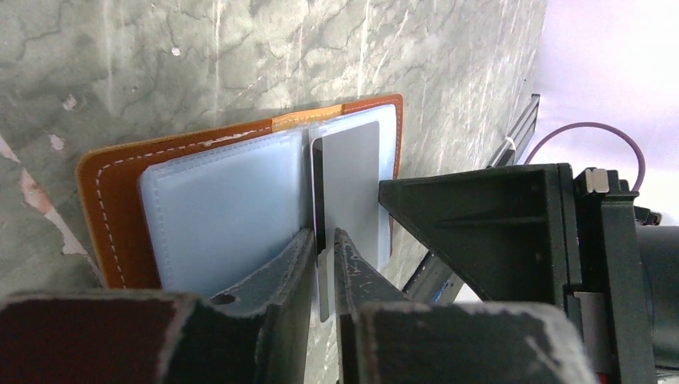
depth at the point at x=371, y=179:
183 mm
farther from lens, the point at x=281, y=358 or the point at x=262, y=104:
the point at x=262, y=104
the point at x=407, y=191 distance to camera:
178 mm
